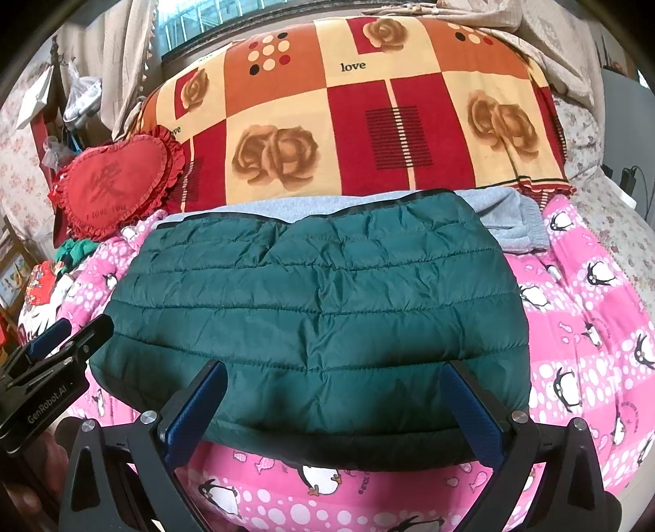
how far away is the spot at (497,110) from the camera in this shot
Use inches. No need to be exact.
14 in
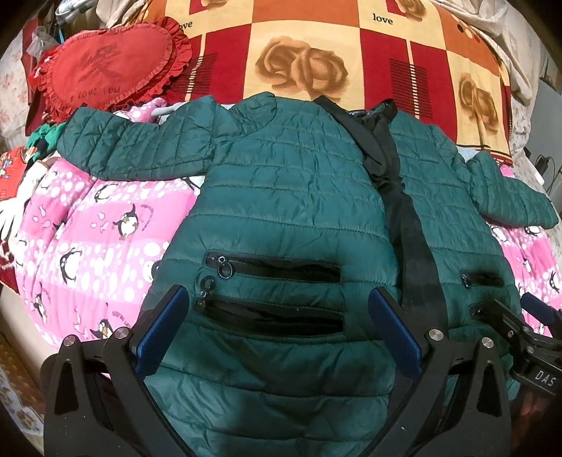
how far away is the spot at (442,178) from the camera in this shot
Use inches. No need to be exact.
11 in
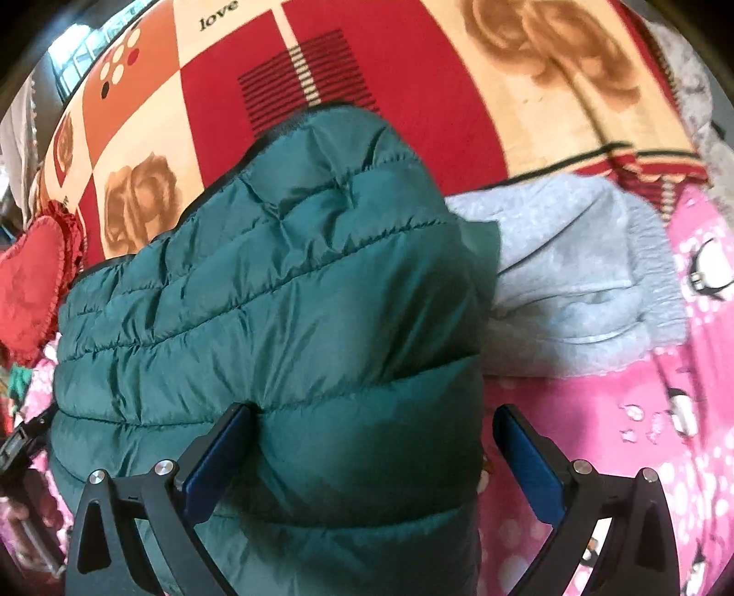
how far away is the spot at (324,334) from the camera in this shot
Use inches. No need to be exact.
3 in
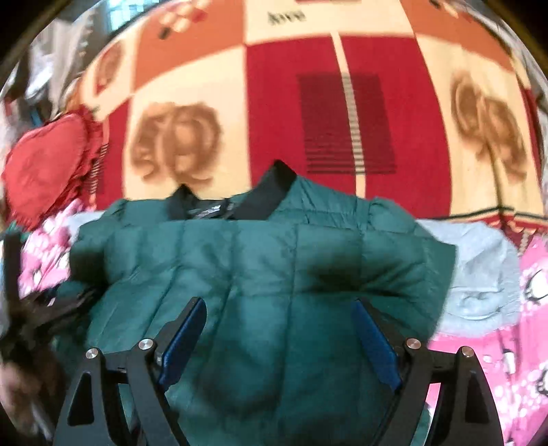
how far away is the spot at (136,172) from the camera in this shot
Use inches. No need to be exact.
12 in
